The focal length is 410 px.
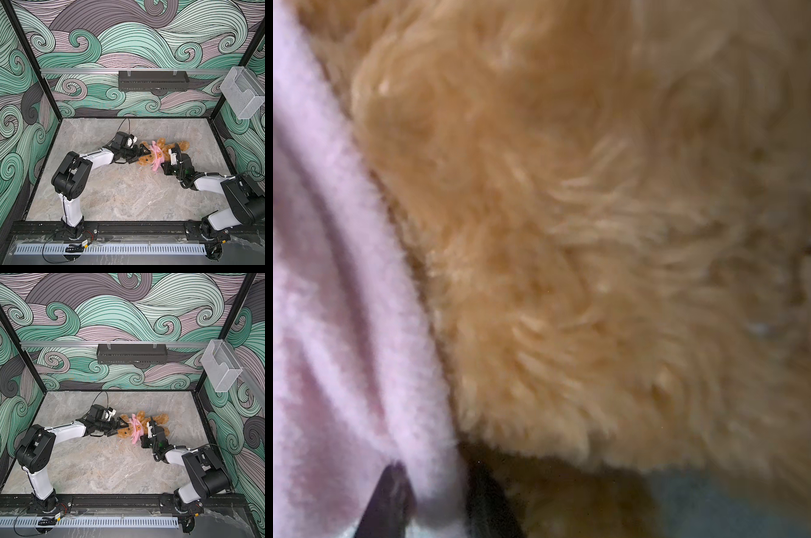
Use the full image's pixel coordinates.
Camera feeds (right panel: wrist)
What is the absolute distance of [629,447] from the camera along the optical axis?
3.20 inches

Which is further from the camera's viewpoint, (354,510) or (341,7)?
(354,510)

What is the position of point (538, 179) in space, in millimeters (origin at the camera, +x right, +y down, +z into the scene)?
(-1, -13, 67)

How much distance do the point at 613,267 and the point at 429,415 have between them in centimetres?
4.0

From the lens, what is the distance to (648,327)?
0.075 m

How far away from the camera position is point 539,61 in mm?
61

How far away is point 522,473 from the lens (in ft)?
0.292

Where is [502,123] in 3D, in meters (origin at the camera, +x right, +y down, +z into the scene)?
(-0.006, -0.021, 0.064)

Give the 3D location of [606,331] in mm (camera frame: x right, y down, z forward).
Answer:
(10, 10, 75)

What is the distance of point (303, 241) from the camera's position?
66mm

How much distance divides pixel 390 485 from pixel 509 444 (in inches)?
1.03

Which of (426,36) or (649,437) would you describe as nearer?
(426,36)

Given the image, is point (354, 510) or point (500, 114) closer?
point (500, 114)

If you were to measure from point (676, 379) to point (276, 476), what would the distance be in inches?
3.07

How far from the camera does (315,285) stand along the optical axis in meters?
0.067

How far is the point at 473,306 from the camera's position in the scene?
0.241 ft

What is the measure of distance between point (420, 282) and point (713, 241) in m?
0.047

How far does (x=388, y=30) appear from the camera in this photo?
0.062 meters

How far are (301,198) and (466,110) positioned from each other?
34 millimetres

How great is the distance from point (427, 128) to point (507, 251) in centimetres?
2.3

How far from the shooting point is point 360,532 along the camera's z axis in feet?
0.222
